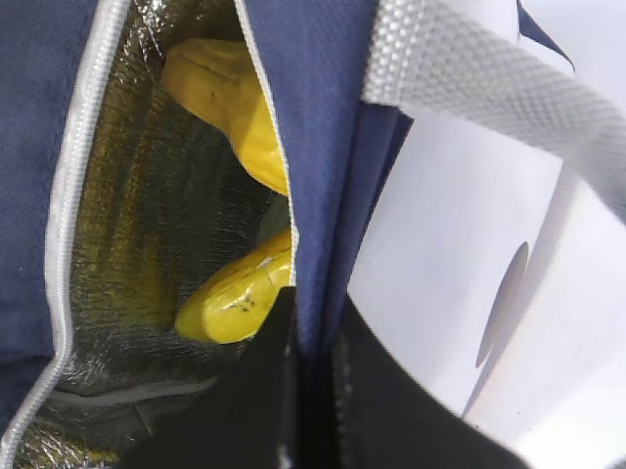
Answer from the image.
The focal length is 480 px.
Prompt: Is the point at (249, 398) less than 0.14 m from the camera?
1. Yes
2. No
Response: 1.

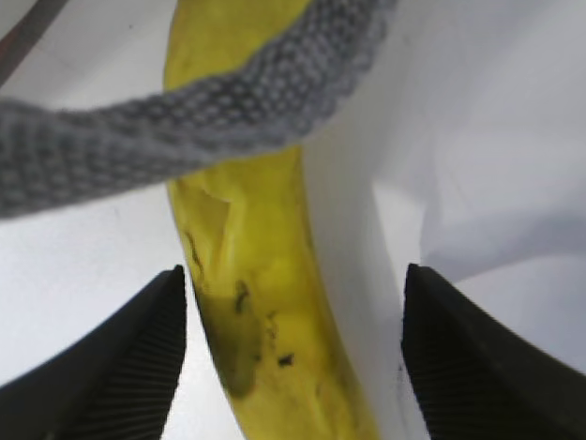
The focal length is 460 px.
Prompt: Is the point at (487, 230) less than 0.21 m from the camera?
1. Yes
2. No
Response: 1.

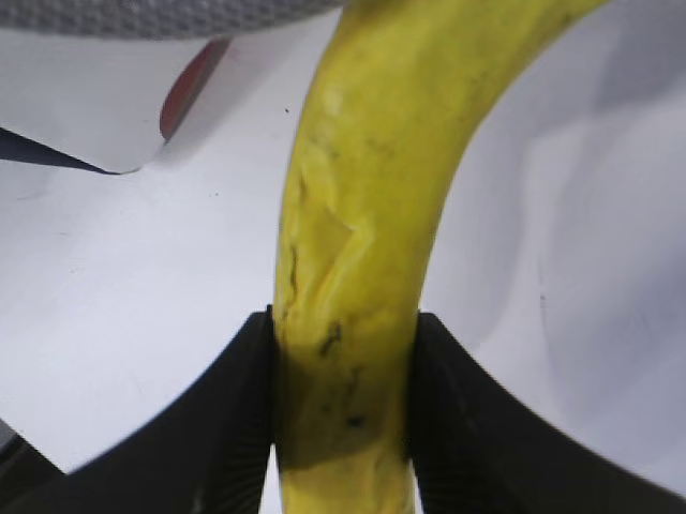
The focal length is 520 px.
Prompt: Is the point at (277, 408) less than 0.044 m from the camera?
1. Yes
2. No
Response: 2.

